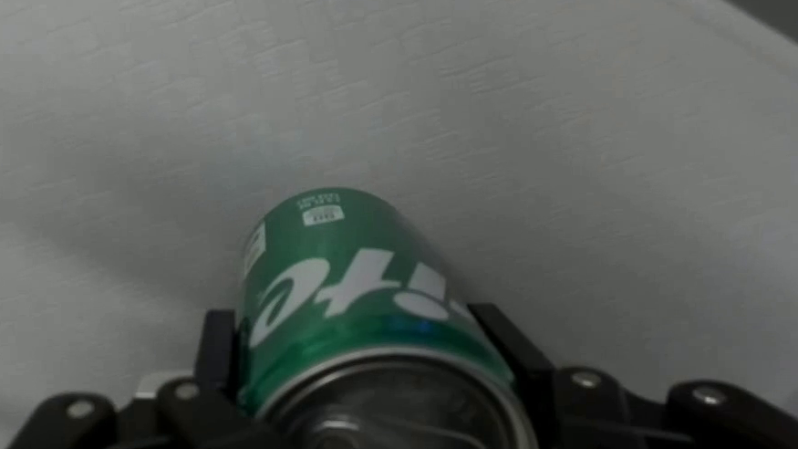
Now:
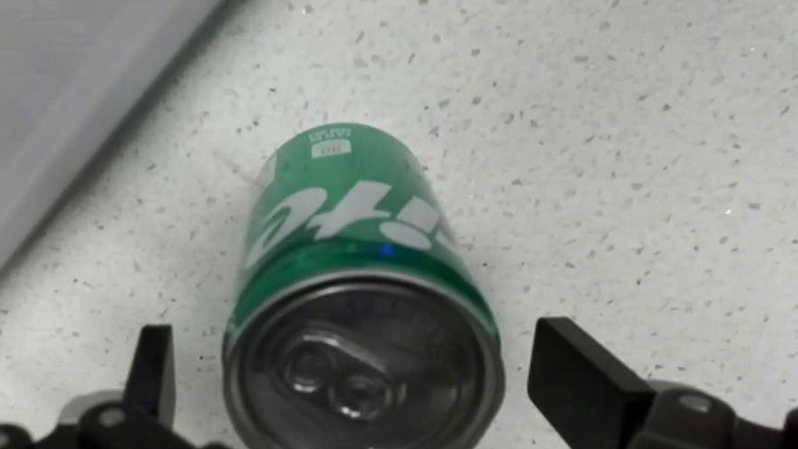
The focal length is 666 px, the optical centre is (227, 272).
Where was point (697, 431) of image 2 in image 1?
on the gripper
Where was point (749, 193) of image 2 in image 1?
out of view
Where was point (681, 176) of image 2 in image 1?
out of view
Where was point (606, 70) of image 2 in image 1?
out of view
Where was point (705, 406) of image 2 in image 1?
on the gripper
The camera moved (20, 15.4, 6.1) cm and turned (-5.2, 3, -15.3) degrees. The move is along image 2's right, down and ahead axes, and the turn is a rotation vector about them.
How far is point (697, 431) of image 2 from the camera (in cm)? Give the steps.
Same point in image 1: it moves with the camera, so can't triangulate
Depth by eye: about 10.4 cm
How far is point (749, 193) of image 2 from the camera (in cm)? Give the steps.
Same point in image 1: out of view, so can't triangulate
Depth by eye: about 20.9 cm
